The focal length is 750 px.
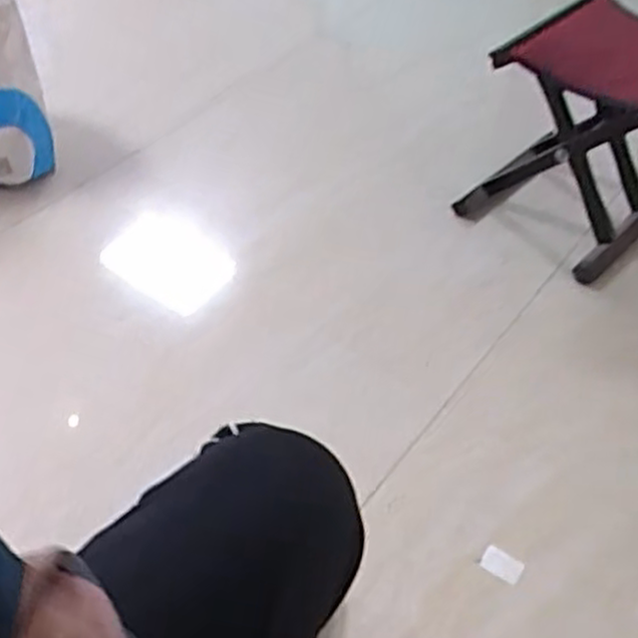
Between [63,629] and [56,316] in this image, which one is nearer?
[63,629]

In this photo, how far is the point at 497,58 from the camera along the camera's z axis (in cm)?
117.3

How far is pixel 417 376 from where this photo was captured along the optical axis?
3.675 feet

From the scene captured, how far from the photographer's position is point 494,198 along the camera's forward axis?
1391 mm

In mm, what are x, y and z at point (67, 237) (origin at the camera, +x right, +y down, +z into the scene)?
(-493, -161, 1438)

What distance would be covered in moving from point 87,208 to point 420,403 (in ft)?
2.521

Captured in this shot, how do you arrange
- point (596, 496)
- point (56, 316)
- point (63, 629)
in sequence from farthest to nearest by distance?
point (56, 316)
point (596, 496)
point (63, 629)

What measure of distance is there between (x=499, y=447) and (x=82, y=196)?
0.909 m

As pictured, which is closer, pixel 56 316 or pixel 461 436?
pixel 461 436

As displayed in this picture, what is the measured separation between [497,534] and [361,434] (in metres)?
0.216

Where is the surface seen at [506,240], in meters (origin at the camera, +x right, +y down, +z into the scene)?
(0.331, -0.141, 1.369)

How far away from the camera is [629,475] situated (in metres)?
1.047

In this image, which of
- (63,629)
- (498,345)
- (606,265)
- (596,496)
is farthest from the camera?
(606,265)

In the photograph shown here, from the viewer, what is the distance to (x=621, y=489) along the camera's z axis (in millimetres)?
1033

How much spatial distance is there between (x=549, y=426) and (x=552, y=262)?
1.160 ft

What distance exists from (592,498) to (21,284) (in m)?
1.135

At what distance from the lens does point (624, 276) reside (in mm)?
1317

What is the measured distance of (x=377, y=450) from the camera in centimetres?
104.5

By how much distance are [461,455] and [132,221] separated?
0.789 metres

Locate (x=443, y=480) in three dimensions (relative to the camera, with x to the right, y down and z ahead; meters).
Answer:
(0.165, 0.214, 1.026)

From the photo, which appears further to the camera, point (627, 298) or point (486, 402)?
point (627, 298)

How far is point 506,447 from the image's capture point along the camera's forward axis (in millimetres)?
1066

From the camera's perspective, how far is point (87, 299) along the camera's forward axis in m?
1.528
